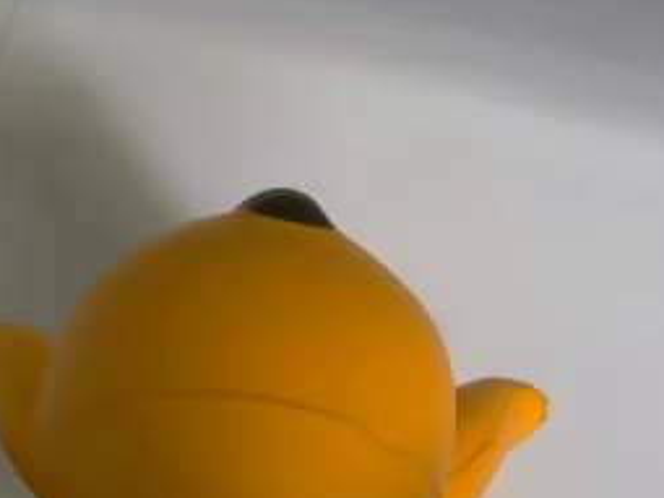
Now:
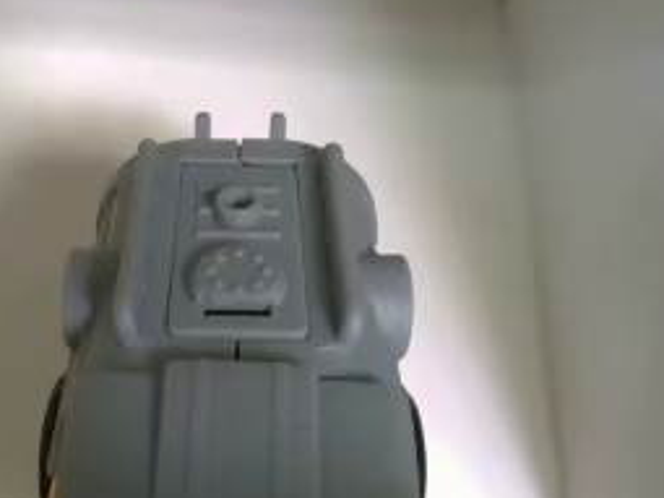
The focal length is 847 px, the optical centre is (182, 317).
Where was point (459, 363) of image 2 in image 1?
out of view
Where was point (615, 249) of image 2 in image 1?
out of view
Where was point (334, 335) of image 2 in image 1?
out of view
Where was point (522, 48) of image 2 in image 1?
out of view
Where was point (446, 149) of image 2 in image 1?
out of view
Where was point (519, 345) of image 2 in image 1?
out of view
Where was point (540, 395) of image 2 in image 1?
out of view
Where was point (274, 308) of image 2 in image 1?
out of view
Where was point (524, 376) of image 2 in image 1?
out of view
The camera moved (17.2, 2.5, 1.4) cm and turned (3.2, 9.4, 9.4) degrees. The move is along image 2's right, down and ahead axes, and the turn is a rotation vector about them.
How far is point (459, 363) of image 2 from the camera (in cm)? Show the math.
Same point in image 1: out of view, so can't triangulate
Depth by eye ≈ 20.6 cm
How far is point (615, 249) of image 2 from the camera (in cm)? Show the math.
Same point in image 1: out of view, so can't triangulate
Depth by eye ≈ 18.6 cm
